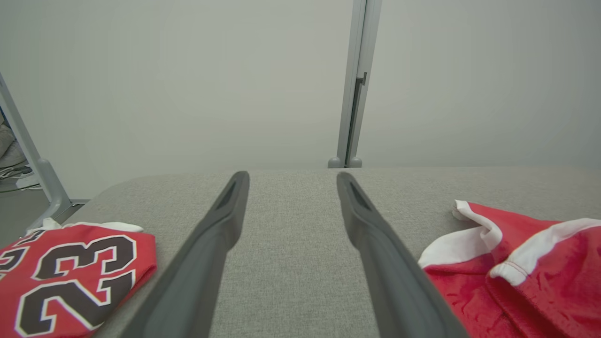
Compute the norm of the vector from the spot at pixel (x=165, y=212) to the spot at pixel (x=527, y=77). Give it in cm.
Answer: Roughly 95.8 cm
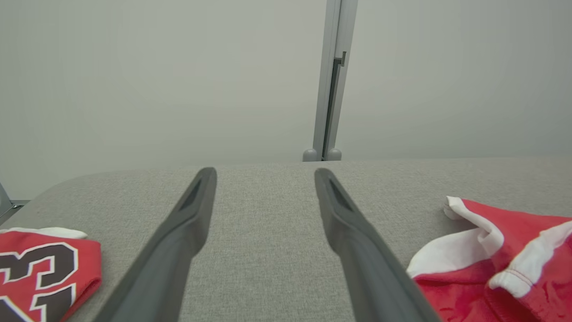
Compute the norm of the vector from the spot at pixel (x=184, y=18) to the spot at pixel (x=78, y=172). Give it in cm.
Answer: Roughly 54.0 cm
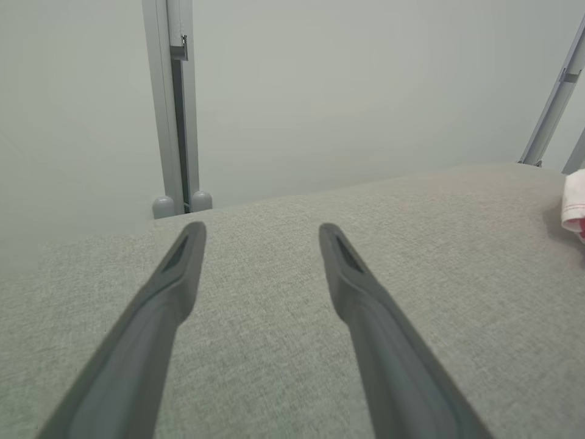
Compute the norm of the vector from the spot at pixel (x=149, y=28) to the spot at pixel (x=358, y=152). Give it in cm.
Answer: Roughly 47.0 cm
